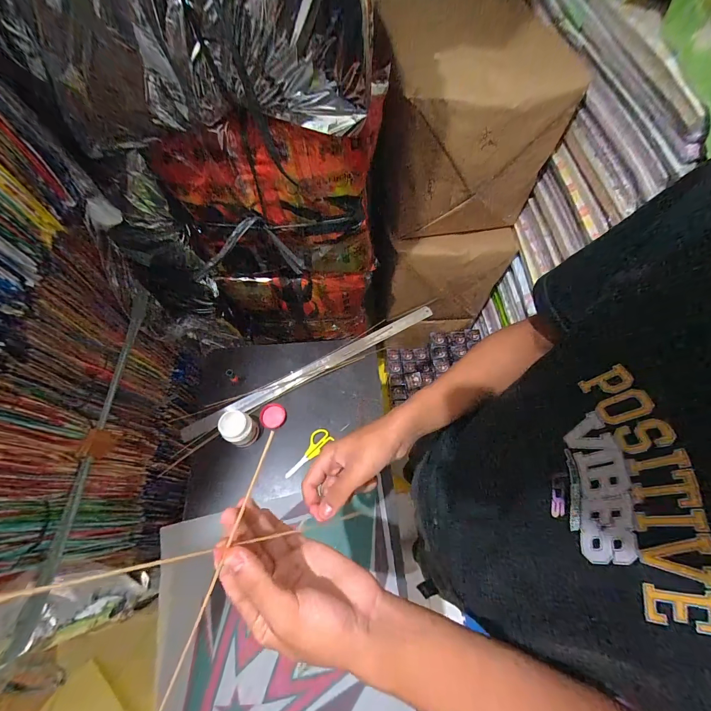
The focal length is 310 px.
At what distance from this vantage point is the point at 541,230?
87.0cm

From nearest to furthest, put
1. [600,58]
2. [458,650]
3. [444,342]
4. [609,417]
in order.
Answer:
1. [609,417]
2. [458,650]
3. [600,58]
4. [444,342]

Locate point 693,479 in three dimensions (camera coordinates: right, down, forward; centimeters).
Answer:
(17.0, 6.2, 15.8)

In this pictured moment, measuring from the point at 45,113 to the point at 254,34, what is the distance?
14.39 inches

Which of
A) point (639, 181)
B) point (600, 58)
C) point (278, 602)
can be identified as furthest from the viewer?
point (600, 58)

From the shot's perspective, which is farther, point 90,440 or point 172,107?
point 90,440

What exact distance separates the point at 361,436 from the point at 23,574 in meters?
0.477

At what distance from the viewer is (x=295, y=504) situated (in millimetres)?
595

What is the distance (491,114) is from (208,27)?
53.5cm

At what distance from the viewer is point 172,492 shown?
724 mm

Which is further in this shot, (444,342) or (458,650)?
(444,342)

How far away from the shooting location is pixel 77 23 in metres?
0.338

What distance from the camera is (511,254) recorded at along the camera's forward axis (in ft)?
3.094

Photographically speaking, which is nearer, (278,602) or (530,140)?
(278,602)

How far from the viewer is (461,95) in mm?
786

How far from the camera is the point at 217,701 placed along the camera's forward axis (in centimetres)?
47.3

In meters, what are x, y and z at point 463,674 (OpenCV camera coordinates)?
(0.081, 0.240, 0.236)

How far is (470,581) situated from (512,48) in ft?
3.695

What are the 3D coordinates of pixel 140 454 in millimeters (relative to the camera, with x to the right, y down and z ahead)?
(-435, 200, 635)

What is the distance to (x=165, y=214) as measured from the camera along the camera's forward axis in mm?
699

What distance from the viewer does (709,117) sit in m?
0.471

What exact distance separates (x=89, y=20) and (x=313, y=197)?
0.322 m

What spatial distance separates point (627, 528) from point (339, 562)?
8.60 inches
